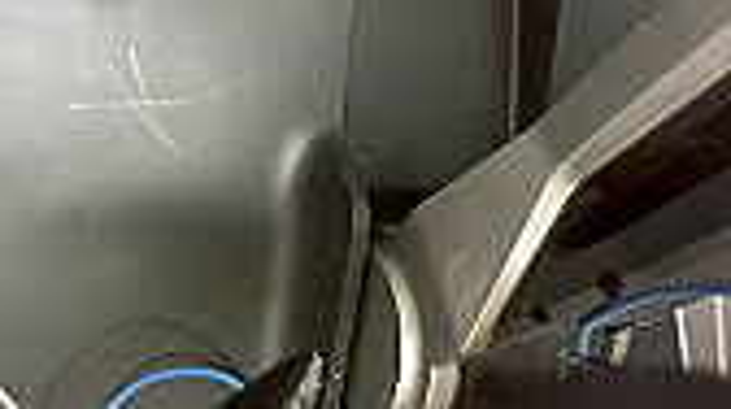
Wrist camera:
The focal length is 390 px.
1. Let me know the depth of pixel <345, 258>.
Roughly 221mm
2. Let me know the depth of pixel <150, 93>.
Roughly 204mm
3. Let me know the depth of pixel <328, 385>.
Roughly 233mm
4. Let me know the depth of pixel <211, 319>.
Roughly 224mm
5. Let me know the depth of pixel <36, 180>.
Roughly 186mm
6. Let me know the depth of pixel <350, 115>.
Roughly 287mm
